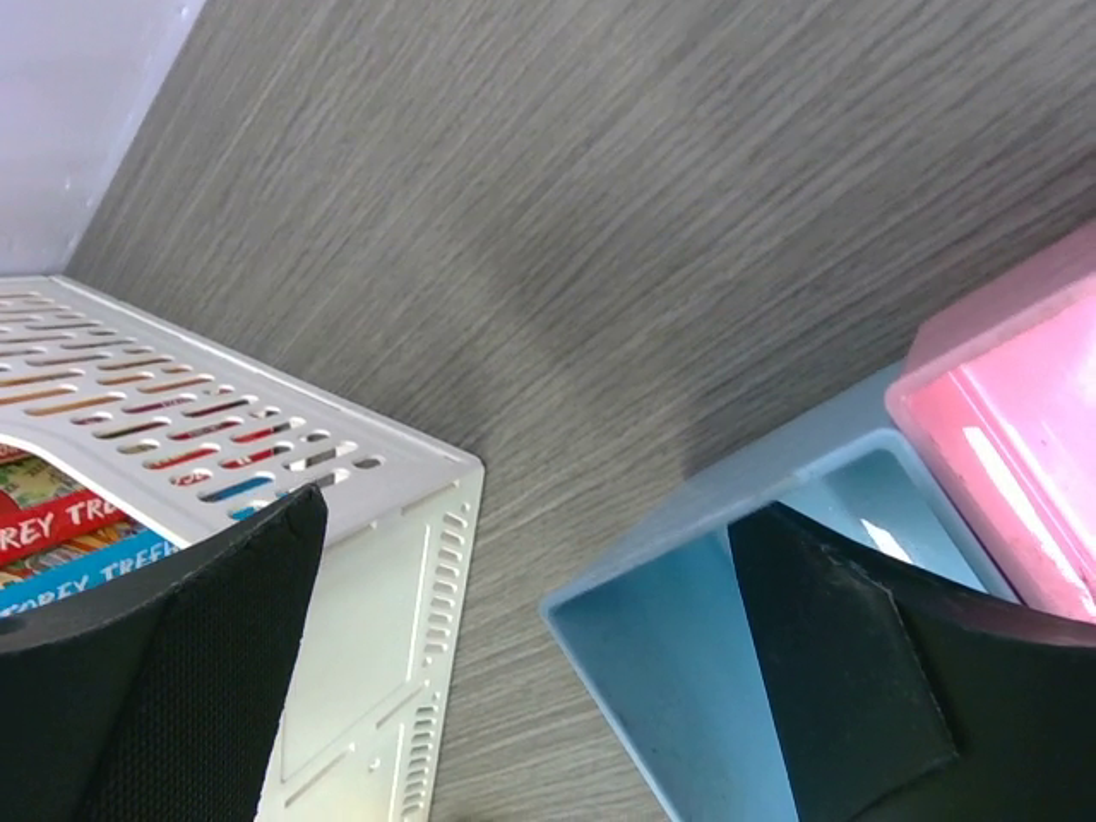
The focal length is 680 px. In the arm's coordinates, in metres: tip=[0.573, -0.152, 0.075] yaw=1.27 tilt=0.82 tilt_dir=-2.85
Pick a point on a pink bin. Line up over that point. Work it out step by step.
Pink bin: at (990, 346)
Going straight down, the gripper lands at: (629, 443)
Offset right in the image ≈ 0.079 m
Offset up in the image ≈ 0.041 m
Image right, in the arm's axes = (cos(yaw), sin(yaw)) = (cos(1.27), sin(1.27)) = (0.296, 0.955)
Image up, in the arm's axes = (-sin(yaw), cos(yaw)) = (-0.955, 0.296)
Move = offset right * image right + offset up * image up = 0.079 * (0.296, 0.955) + 0.041 * (-0.955, 0.296) = (-0.016, 0.088) m
Goal = tip + move = (0.573, -0.152) + (-0.016, 0.088) = (0.557, -0.064) m
Distance to move = sqrt((-0.016)^2 + 0.088^2) = 0.089 m
Lined up before moving (within 0.02 m)? 0.089 >= 0.02, so no
